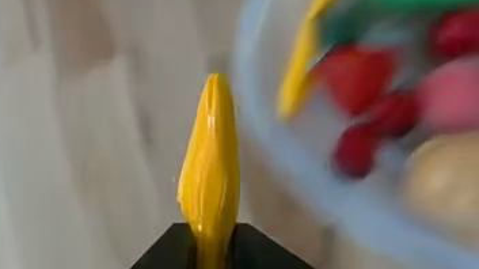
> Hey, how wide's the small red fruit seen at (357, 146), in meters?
Approx. 0.014 meters
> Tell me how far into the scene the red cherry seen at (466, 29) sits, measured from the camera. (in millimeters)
Approx. 170 millimeters
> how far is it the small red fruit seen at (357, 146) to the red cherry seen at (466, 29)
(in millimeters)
Approx. 65 millimeters
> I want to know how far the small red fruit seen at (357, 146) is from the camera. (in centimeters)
Approx. 16.3 centimeters
